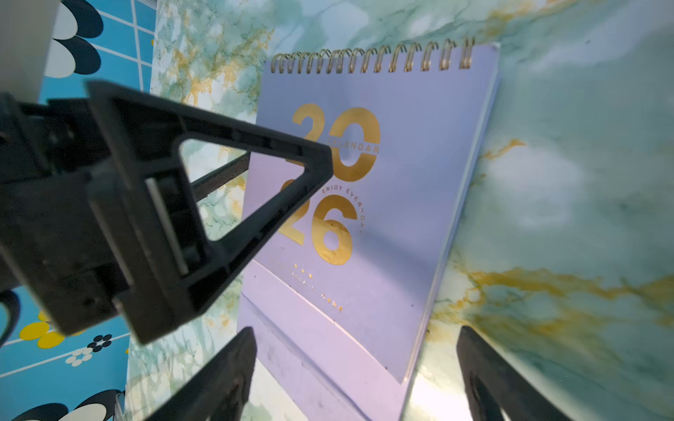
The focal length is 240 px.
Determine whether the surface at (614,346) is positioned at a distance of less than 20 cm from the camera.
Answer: Yes.
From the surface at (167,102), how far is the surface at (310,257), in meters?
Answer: 0.112 m.
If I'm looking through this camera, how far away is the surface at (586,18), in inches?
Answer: 3.3 in.
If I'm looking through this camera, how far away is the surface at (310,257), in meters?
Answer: 0.158 m.
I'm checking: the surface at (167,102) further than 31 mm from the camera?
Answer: Yes.
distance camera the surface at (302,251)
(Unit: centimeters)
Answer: 16.2 cm.
